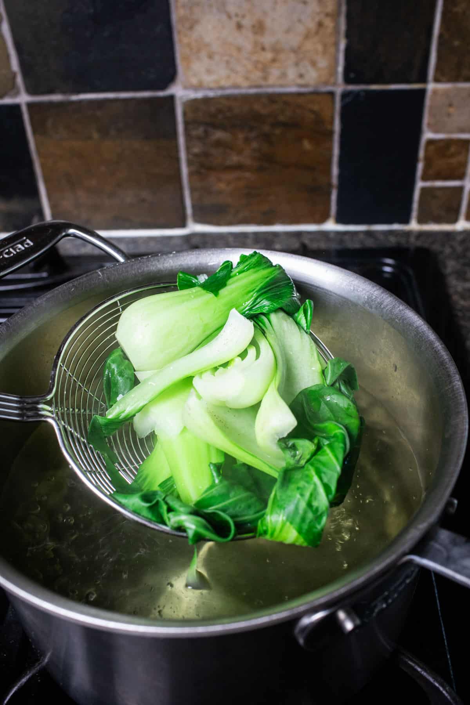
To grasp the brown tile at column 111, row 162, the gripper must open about 9.6 cm.
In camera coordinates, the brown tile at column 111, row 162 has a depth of 64.4 cm.
